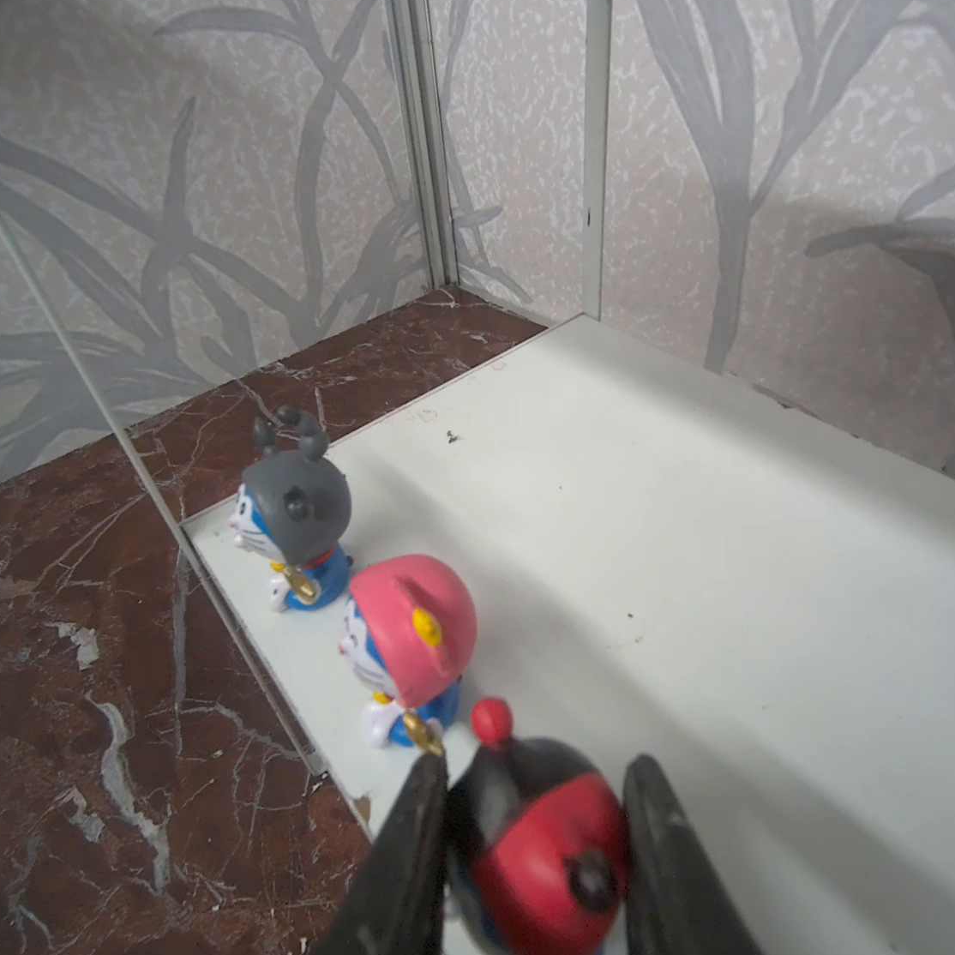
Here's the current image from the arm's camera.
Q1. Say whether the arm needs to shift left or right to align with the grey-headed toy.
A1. left

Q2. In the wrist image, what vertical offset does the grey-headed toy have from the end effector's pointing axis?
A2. up by 0.9 cm

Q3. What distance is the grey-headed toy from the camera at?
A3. roughly 14.4 cm

